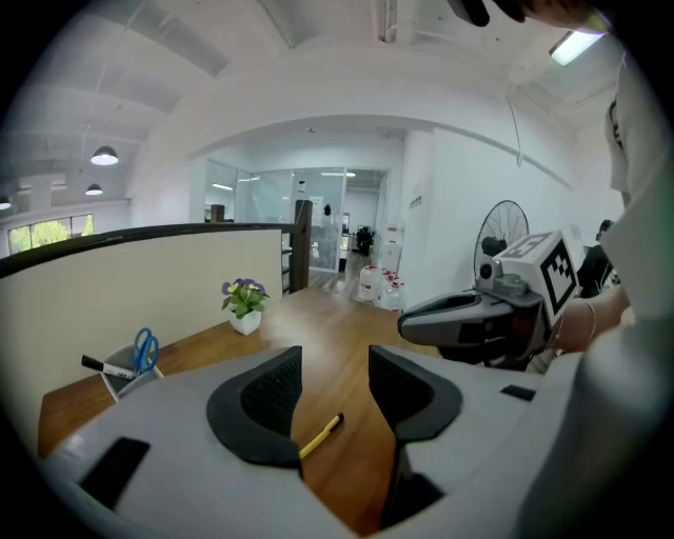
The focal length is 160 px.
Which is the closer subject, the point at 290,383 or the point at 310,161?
the point at 290,383

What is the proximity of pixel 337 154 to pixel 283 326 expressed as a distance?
3568 mm

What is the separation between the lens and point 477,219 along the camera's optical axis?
1.17 m

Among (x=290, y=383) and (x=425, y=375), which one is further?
(x=290, y=383)

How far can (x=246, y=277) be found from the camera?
0.75m

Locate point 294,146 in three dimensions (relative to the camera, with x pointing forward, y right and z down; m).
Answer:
(2.955, -0.967, -2.696)

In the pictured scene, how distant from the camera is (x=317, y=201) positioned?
133.72 inches

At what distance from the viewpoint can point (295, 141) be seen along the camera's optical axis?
2.92 meters

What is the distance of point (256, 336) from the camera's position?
1.235 ft

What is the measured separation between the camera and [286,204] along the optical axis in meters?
3.44

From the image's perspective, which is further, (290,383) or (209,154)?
(209,154)

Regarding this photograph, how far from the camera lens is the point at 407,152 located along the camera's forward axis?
2.37m

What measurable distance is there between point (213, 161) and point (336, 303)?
3.87m

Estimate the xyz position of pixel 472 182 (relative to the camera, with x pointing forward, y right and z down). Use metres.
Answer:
(1.112, 1.254, -0.800)

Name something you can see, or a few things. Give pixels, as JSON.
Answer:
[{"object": "knife", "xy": [320, 435]}]

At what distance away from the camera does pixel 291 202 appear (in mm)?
3412

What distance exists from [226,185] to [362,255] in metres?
4.03

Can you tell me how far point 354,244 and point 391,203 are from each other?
6.068ft
